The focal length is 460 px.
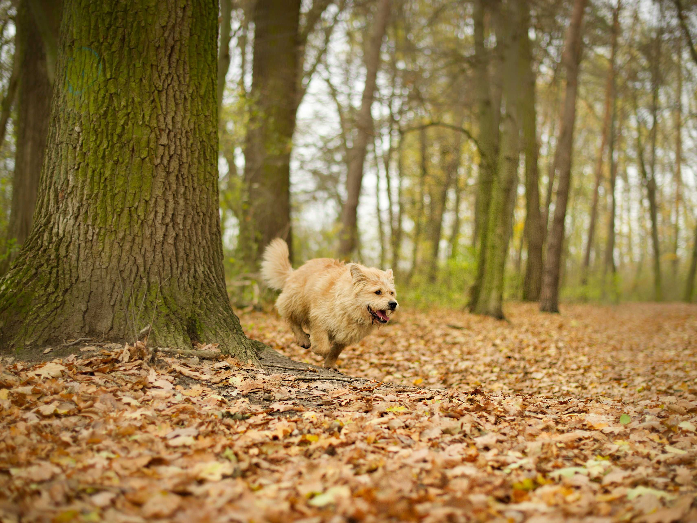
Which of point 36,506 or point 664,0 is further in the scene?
point 664,0

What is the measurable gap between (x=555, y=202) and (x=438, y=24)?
7730 millimetres

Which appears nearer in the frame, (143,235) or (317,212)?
(143,235)

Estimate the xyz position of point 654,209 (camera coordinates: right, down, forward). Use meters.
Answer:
(15.41, -2.64, 22.51)

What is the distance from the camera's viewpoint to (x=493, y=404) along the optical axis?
3.97 metres

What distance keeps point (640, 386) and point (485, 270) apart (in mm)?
6638

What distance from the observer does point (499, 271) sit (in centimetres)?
1151

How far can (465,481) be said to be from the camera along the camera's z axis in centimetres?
244

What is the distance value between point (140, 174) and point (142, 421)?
91.1 inches

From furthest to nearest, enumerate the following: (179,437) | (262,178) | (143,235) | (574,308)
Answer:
(574,308)
(262,178)
(143,235)
(179,437)

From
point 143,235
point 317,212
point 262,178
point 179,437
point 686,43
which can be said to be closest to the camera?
point 179,437

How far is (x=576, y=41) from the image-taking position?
12751 millimetres

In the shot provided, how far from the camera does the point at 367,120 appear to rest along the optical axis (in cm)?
1267

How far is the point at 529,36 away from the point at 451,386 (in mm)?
14799

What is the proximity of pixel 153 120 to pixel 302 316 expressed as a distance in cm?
314

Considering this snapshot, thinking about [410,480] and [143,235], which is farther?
[143,235]

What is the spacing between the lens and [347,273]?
19.8 feet

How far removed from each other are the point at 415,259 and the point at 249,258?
41.6 feet

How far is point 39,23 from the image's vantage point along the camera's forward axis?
6.09m

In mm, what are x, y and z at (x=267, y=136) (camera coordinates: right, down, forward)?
(-1855, -2869, 10568)

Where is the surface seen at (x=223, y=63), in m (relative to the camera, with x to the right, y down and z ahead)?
(-2.21, -3.49, 8.16)

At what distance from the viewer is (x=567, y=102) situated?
13.6 m

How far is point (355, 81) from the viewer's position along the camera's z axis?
12.9 metres
